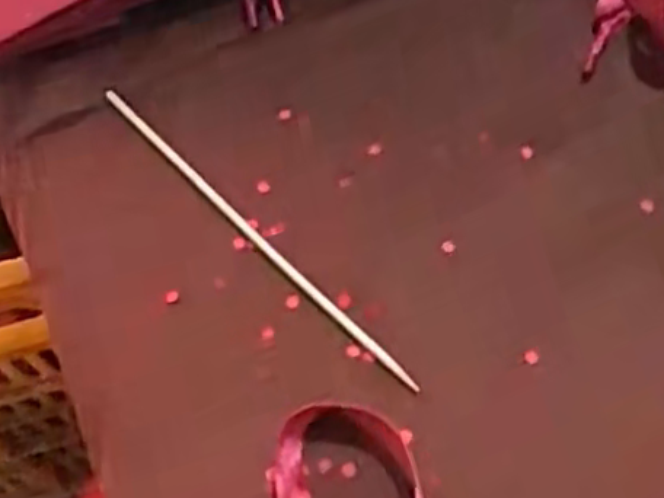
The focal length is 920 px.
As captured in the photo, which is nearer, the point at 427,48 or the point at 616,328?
the point at 616,328

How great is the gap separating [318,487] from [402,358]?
58mm

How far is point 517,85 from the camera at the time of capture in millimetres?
405

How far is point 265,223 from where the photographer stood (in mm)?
386

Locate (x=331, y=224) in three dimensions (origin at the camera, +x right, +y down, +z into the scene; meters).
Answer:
(0.000, -0.010, 0.385)

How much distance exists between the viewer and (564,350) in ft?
1.15

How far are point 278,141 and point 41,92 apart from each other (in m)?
0.12

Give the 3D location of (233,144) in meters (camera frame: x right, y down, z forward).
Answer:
(-0.044, -0.046, 0.410)

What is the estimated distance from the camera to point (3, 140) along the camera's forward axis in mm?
417

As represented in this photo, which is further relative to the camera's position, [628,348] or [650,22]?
[650,22]

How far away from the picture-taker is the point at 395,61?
41.5cm

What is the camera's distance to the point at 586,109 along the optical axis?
1.310ft

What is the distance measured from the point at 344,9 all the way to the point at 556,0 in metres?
0.10

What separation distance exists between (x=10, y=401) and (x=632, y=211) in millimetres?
473

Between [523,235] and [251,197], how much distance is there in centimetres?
11.7

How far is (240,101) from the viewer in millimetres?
418

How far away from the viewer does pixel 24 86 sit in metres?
0.43

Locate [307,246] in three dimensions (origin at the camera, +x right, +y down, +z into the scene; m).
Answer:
(-0.010, -0.001, 0.382)

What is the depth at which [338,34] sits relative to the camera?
426 millimetres

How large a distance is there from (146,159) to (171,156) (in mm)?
11

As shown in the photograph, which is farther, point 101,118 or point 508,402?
point 101,118
